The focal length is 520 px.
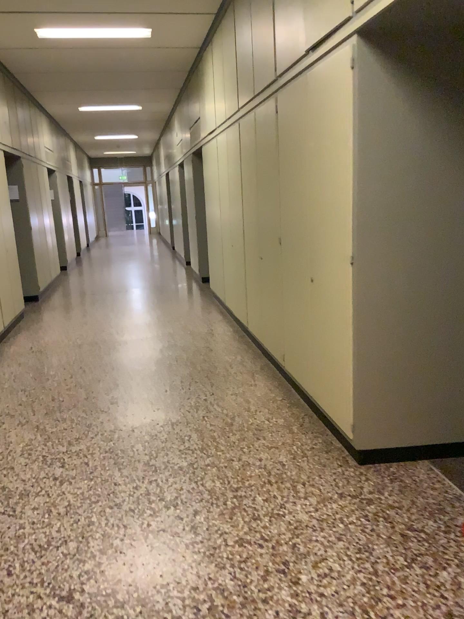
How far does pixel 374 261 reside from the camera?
263cm

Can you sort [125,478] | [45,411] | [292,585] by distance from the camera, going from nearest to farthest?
[292,585]
[125,478]
[45,411]

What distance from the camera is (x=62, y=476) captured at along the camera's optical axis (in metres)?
2.93

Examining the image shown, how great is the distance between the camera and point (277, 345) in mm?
4195

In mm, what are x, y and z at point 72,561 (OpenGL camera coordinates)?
(-683, -1113, -2227)

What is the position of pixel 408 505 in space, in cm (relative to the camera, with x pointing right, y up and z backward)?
(85, -97, -248)

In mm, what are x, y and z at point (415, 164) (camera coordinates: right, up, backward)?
(904, 676, -2527)

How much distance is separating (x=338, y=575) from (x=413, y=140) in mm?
1981

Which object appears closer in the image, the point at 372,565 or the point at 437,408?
the point at 372,565

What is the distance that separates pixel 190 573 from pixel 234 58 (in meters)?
4.20

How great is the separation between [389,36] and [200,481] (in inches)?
94.6

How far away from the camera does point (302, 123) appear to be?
10.3 ft

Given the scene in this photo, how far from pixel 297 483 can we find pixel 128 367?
7.74 ft

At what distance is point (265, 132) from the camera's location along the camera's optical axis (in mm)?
3941

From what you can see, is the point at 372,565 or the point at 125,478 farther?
the point at 125,478

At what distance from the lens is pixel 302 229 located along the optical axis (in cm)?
333

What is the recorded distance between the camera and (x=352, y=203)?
2537mm

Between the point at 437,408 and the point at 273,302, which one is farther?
the point at 273,302

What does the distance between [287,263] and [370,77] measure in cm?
153

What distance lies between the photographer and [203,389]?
409cm

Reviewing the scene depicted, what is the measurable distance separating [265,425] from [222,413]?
0.37m

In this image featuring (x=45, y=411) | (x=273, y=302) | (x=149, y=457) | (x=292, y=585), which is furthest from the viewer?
(x=273, y=302)

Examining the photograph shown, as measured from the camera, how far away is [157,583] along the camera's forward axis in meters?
2.08
